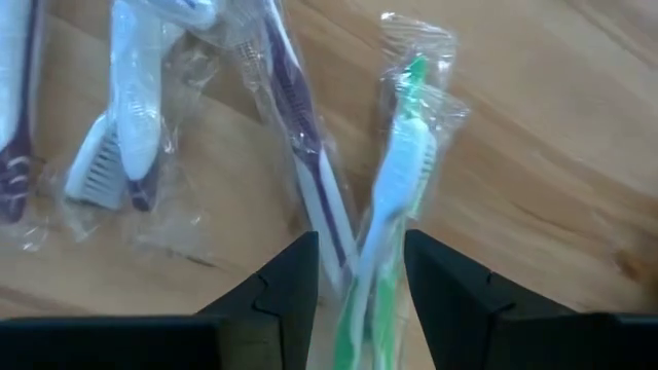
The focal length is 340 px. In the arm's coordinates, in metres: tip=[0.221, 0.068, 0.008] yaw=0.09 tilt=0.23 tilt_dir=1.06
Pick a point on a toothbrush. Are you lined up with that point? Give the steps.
Toothbrush: at (405, 164)
Where the gripper would land: (364, 236)
Error right in the picture ≈ 0.014 m
Error up in the picture ≈ 0.024 m
Picture right, in the arm's axes = (cos(yaw), sin(yaw)) = (cos(0.09), sin(0.09)) = (0.996, 0.090)
Picture up, in the arm's axes = (-sin(yaw), cos(yaw)) = (-0.090, 0.996)
Move = error right × picture right + error up × picture up = 0.014 × (0.996, 0.090) + 0.024 × (-0.090, 0.996) = (0.012, 0.025) m
Goal = tip + move = (0.221, 0.068) + (0.012, 0.025) = (0.233, 0.093) m
Distance to move = √(0.012² + 0.025²) = 0.028 m
Lined up (within 0.02 m)? 0.028 ≥ 0.02, so no
